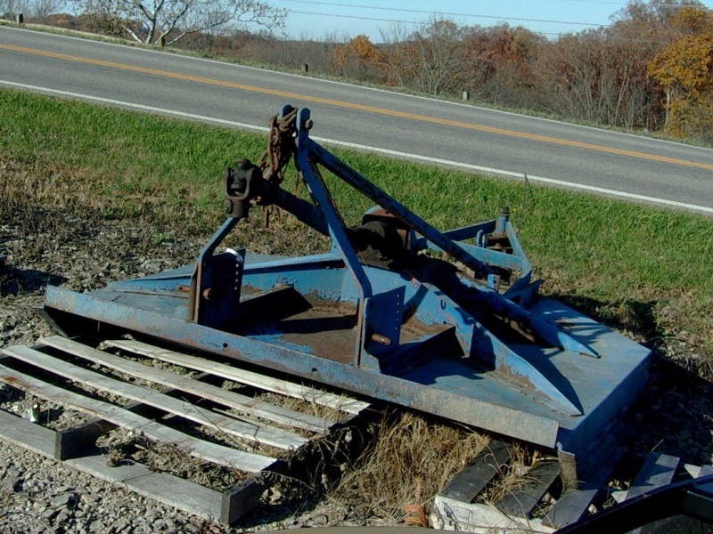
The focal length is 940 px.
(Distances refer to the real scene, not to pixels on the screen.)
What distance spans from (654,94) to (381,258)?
21.7 metres

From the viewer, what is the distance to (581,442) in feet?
13.1

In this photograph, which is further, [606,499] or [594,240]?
[594,240]

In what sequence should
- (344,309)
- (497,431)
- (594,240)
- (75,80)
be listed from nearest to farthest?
(497,431) < (344,309) < (594,240) < (75,80)

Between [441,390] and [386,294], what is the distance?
519mm

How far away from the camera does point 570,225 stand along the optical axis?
798 cm

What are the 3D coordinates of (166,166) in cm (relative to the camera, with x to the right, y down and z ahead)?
(-172, -90, 843)

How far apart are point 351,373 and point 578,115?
2025 cm

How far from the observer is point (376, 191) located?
4.54 m

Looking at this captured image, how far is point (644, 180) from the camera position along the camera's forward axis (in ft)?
37.2

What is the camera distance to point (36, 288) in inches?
233

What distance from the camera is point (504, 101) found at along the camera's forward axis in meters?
24.6

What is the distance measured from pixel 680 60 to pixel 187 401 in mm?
22773

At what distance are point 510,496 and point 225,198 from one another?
5.90 ft

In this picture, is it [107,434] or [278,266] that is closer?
[107,434]

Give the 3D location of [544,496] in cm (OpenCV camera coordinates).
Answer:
(77, 94, 385)

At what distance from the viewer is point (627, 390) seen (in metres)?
4.64

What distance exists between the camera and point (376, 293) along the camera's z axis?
4695mm

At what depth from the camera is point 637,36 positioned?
26.6 metres

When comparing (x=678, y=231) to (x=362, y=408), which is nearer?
(x=362, y=408)

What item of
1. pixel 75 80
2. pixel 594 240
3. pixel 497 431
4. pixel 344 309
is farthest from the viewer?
pixel 75 80

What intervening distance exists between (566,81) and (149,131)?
16874 mm

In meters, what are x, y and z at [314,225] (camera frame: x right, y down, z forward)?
(-0.20, -0.20, 4.43)
